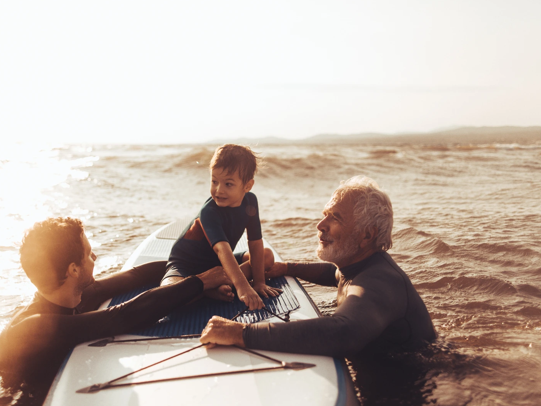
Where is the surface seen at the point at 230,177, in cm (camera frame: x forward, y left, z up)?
(326, 30, 19)

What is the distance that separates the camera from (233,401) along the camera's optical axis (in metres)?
2.09

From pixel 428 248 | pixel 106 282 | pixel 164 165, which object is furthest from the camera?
pixel 164 165

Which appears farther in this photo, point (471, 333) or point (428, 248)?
point (428, 248)

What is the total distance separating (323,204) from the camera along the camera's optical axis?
11101mm

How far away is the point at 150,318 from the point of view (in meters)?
2.88

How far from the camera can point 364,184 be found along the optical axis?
2961mm

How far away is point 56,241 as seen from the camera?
2.53 m

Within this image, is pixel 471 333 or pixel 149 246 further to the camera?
pixel 149 246

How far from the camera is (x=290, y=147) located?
44.5 meters

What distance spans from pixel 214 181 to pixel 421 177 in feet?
43.6

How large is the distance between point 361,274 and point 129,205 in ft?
29.5

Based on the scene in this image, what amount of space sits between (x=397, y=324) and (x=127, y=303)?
1.76m

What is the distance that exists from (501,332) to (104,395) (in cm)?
311

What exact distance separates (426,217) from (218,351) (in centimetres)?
672

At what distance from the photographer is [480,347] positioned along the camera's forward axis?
11.0 feet

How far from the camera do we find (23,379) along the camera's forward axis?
8.96 feet

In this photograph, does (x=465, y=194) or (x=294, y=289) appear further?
(x=465, y=194)

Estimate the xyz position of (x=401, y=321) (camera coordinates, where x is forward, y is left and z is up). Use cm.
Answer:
(273, -81, -73)

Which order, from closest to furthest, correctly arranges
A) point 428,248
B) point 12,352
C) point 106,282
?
point 12,352, point 106,282, point 428,248

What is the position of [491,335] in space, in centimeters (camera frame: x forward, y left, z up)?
(360, -178, -107)

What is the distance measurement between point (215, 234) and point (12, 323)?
4.68 feet

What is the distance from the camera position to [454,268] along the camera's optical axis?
17.4 ft
